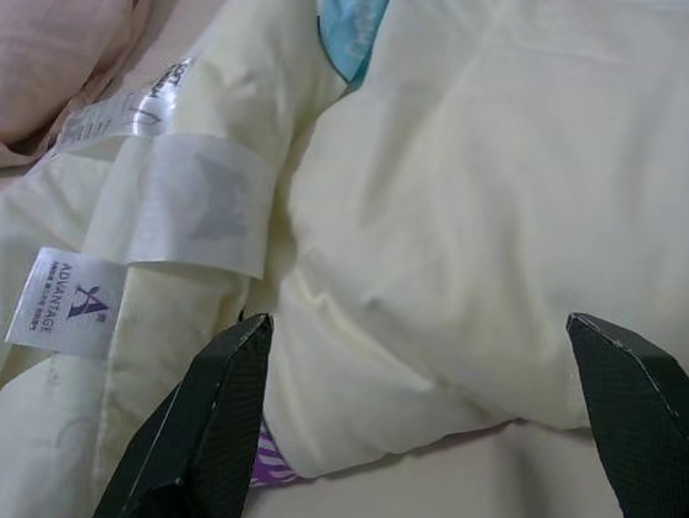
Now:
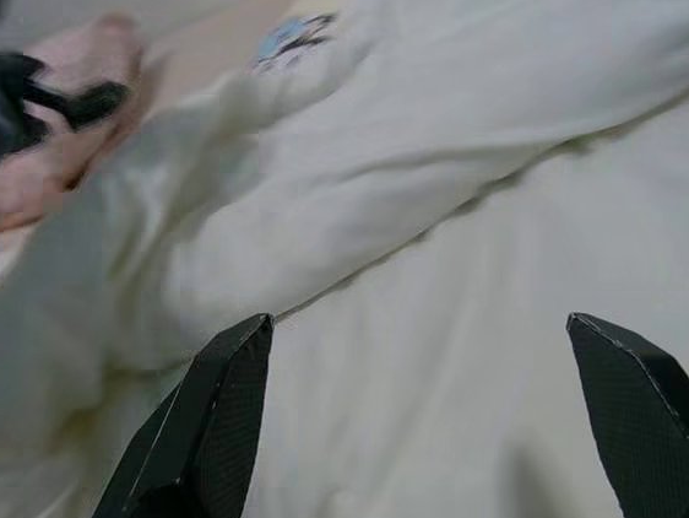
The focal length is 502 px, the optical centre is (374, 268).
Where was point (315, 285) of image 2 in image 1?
hidden
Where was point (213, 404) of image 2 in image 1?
on the gripper
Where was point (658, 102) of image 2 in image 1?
out of view
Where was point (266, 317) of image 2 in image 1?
on the gripper
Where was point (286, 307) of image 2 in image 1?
hidden
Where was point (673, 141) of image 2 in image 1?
out of view
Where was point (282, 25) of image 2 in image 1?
out of view
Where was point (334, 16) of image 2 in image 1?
out of view
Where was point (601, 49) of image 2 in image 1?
out of view
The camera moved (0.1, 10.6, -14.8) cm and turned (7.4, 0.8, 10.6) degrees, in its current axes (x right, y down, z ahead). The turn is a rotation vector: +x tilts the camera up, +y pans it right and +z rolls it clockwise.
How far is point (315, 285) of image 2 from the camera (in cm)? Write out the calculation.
In image 1: hidden, so can't triangulate
Estimated depth: about 35.3 cm
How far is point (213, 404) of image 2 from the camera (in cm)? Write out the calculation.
In image 1: it moves with the camera, so can't triangulate
Estimated depth: about 7.8 cm
